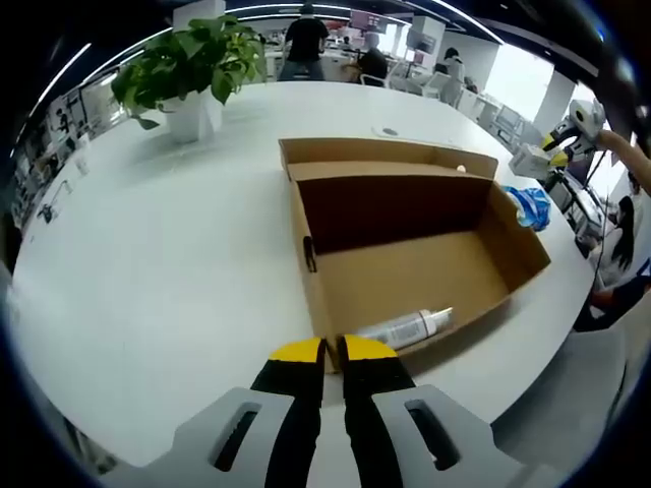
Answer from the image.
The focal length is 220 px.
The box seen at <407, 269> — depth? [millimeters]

roughly 243 millimetres

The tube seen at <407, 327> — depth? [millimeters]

roughly 173 millimetres

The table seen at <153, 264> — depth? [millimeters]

roughly 204 millimetres

